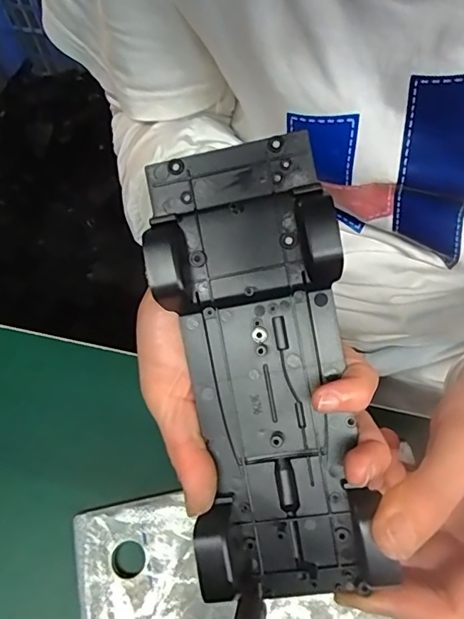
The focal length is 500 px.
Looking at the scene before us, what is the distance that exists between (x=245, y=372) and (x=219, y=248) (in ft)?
0.181

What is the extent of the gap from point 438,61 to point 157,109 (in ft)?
0.579

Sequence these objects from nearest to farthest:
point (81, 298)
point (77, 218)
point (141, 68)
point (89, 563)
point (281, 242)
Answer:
1. point (281, 242)
2. point (89, 563)
3. point (141, 68)
4. point (81, 298)
5. point (77, 218)

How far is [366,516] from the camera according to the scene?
19.9 centimetres

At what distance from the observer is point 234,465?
0.223 meters

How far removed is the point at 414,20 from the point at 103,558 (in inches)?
12.10

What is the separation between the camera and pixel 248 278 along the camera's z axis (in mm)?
215

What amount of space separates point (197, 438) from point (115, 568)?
108 mm

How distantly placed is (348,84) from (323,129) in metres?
0.025

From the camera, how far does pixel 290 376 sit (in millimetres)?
217

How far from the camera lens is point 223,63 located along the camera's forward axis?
0.269m

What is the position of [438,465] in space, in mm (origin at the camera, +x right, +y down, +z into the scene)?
(82, 62, 198)

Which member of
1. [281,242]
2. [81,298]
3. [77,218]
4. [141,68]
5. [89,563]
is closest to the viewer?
[281,242]

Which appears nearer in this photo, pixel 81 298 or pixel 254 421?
pixel 254 421

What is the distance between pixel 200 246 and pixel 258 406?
0.074 meters

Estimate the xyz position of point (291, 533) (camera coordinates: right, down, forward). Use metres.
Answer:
(0.026, 0.097, 0.216)

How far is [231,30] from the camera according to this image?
246 millimetres

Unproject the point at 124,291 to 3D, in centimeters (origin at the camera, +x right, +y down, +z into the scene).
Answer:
(-21.1, -3.5, 98.8)

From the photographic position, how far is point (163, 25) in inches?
10.99

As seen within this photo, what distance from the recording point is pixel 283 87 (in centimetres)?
25.6

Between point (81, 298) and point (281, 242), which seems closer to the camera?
point (281, 242)

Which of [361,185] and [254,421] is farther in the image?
[361,185]

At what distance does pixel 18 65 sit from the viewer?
46.69 inches
